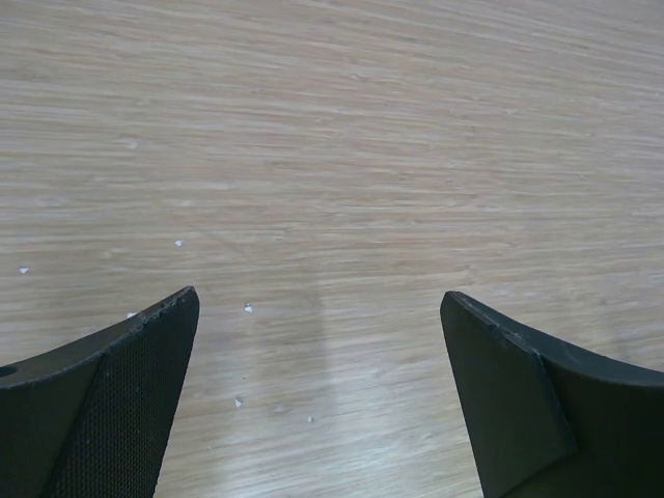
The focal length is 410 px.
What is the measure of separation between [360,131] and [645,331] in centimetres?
31.1

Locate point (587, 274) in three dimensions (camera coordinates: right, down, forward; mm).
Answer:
(227, 20, 359)

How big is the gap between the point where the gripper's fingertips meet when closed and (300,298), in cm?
11.9

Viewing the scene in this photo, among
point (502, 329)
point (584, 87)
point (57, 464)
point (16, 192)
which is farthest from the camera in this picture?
point (584, 87)

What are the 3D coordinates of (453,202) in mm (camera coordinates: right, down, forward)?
(99, -40, 333)

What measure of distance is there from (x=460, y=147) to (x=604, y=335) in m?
0.20

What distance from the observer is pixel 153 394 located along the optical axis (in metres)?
0.11

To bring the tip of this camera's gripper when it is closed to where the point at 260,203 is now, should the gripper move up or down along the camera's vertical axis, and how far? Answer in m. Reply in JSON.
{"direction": "up", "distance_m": 0.050}

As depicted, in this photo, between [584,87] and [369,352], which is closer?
[369,352]

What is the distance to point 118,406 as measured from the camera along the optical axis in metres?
0.09

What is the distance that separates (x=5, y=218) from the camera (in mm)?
224

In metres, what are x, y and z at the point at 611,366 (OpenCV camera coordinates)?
(0.055, 0.023, 0.079)

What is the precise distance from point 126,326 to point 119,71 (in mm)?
235

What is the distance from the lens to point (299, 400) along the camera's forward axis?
246mm

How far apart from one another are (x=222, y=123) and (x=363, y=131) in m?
0.11

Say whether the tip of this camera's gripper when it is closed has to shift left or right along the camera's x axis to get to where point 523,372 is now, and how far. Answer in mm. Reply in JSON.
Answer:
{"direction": "right", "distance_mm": 47}

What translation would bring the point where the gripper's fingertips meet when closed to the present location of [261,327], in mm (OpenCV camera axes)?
(-41, 29, 103)

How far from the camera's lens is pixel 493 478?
0.11 metres

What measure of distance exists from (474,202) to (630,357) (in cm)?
19.0

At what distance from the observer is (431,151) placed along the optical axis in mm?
341

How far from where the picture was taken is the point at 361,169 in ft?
1.02

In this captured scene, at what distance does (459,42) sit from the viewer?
0.40 metres

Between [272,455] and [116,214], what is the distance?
6.68 inches

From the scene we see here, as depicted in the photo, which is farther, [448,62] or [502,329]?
[448,62]

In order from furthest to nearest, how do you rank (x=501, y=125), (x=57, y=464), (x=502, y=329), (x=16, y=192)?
1. (x=501, y=125)
2. (x=16, y=192)
3. (x=502, y=329)
4. (x=57, y=464)

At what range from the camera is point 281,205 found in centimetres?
28.1

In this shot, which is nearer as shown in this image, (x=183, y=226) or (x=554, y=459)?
(x=554, y=459)
